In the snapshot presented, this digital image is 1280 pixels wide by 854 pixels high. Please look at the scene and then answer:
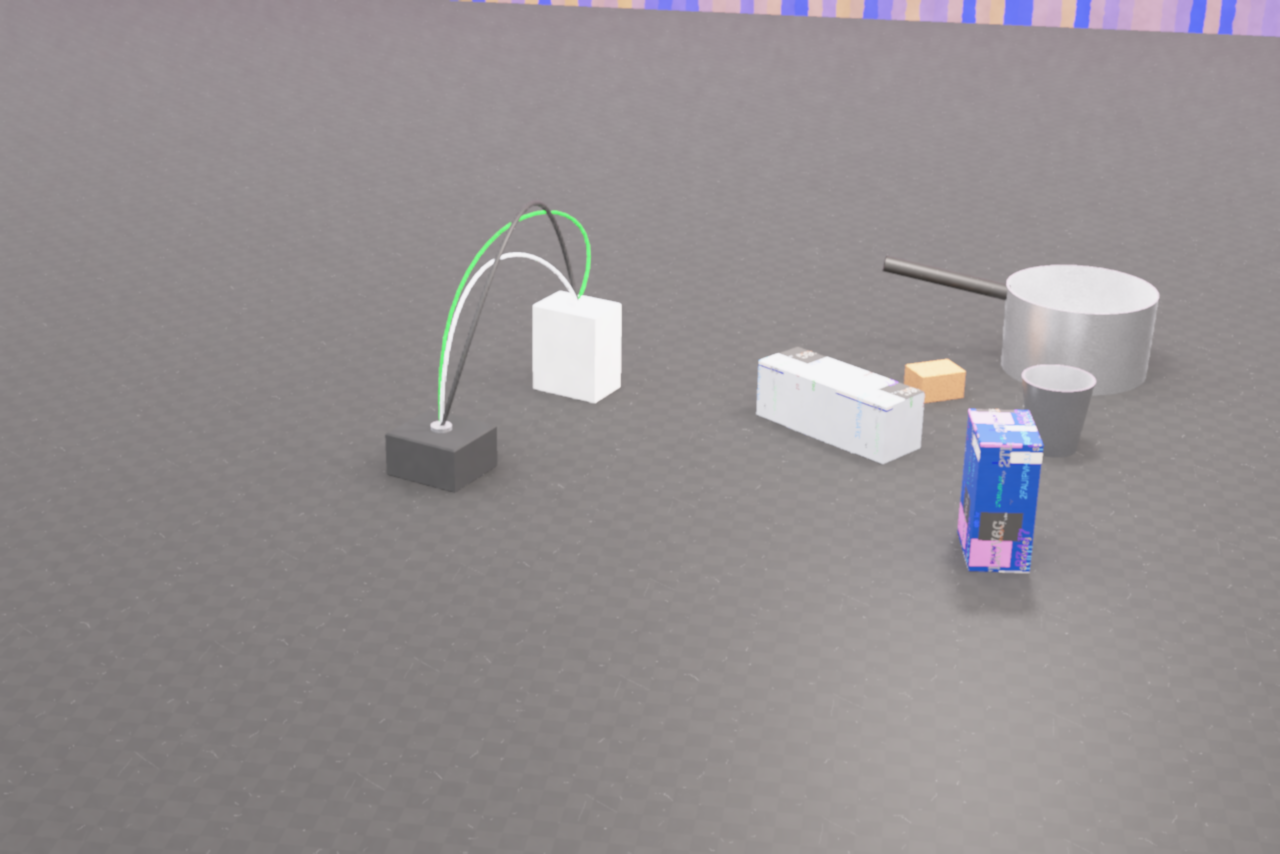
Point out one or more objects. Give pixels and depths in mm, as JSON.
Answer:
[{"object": "box", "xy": [936, 380], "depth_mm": 2467}]

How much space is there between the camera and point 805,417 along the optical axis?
2.364 metres

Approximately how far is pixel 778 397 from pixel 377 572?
618mm

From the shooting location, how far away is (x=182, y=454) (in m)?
2.285

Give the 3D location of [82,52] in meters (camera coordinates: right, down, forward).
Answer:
(-1.268, -0.852, 4.328)

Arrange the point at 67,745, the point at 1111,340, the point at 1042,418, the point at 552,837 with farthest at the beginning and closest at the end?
1. the point at 1111,340
2. the point at 1042,418
3. the point at 67,745
4. the point at 552,837

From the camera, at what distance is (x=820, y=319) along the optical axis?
108.78 inches

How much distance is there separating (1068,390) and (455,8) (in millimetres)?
2974

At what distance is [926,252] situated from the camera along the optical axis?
10.054 feet

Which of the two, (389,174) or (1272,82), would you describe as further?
(1272,82)

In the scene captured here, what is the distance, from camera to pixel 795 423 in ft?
7.807

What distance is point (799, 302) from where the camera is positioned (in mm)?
2830

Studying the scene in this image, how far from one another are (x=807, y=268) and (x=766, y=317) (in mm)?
243

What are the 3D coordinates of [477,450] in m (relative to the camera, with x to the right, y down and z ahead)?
(-0.189, 0.027, 2.219)

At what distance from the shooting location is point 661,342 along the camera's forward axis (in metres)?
2.664

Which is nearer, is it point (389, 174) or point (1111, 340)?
point (1111, 340)

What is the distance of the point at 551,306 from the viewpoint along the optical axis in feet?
8.012

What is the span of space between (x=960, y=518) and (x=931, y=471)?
7.02 inches
